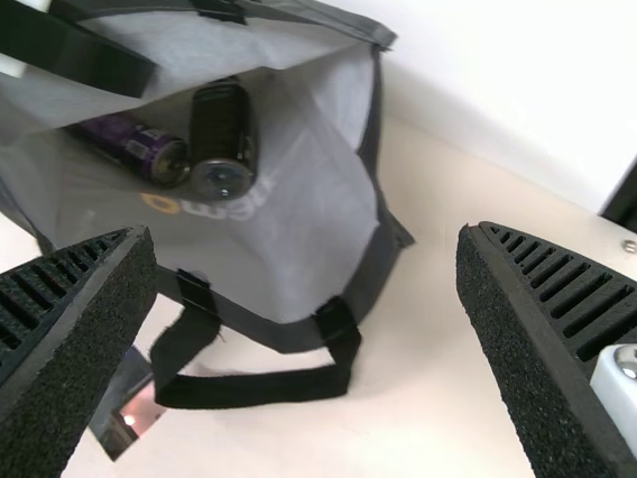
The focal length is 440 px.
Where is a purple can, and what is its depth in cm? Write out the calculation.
Location: (149, 152)
Edges: (121, 164), (141, 124)
Size in the image = √((141 − 121)² + (164 − 124)²) = 45 px
True size ≈ 4.6 cm
Depth = focal length × true size / size in the image = 440 × 4.6 / 45 = 45.0 cm
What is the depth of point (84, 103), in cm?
23.6
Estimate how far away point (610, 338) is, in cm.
7.2
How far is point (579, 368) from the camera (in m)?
0.066
